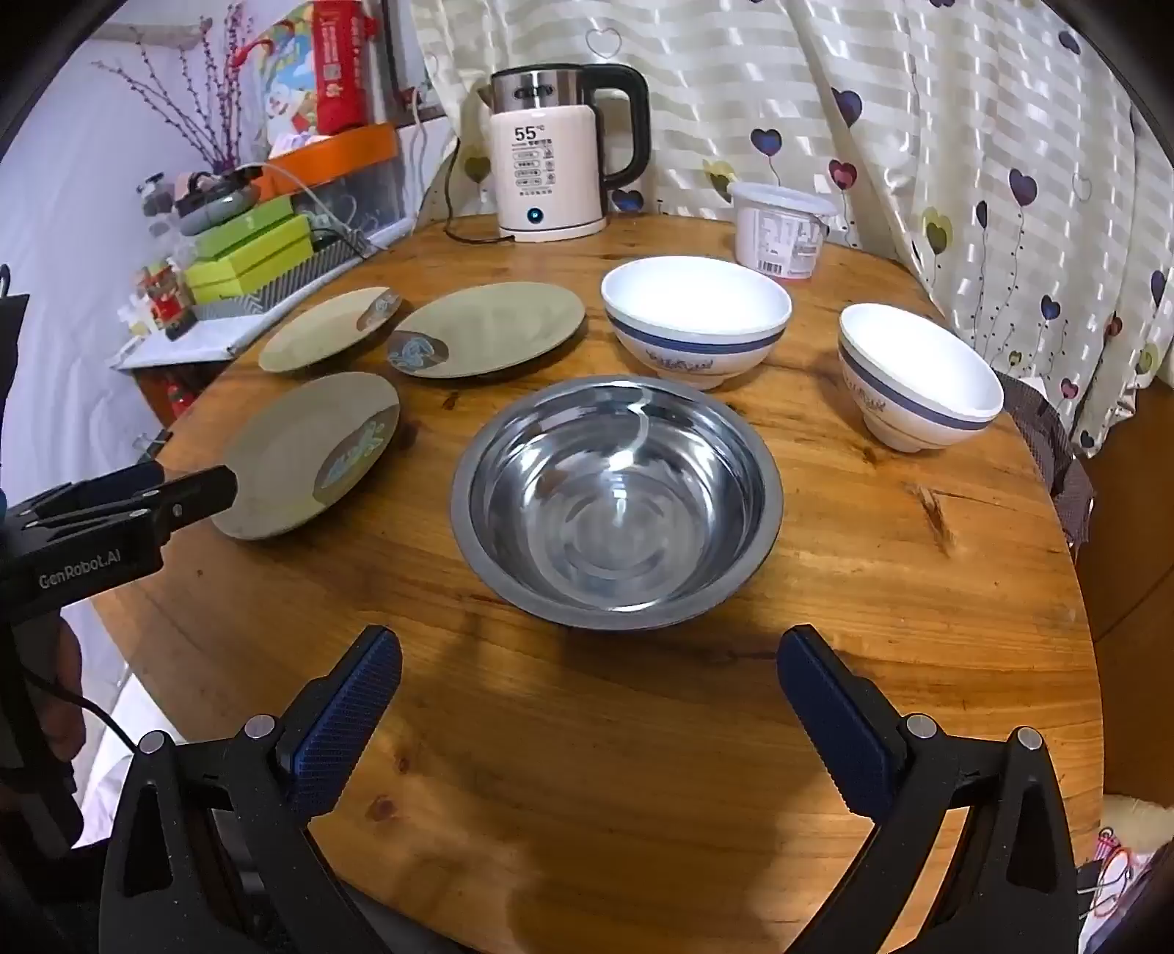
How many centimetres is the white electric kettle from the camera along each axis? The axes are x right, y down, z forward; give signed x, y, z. (-4.0, -36.8, 44.3)
